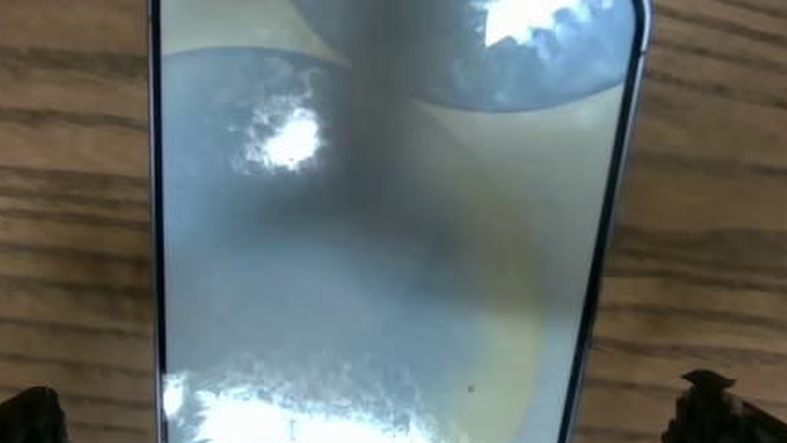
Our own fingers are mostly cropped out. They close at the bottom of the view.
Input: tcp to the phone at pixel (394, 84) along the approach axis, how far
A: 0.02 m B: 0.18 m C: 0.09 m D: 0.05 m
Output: A
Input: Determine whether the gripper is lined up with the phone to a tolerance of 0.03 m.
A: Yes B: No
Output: B
